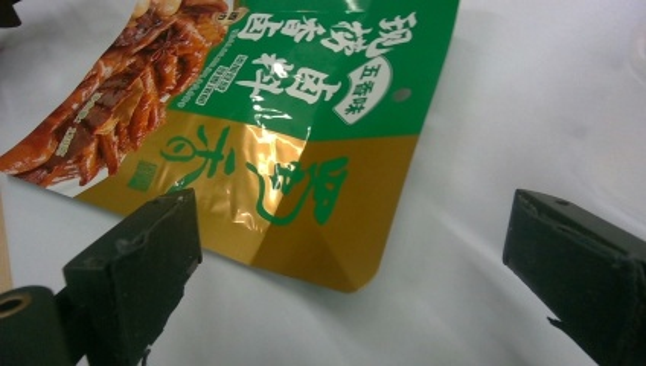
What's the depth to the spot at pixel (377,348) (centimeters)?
Approximately 10.8 cm.
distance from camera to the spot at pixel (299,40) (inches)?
Approximately 6.8 in.
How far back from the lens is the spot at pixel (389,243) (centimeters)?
Approximately 12.6 cm.
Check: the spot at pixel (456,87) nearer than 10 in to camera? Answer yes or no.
Yes.
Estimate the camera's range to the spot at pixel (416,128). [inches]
Approximately 4.7 in.
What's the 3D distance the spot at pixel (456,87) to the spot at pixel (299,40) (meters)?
Approximately 0.083 m.
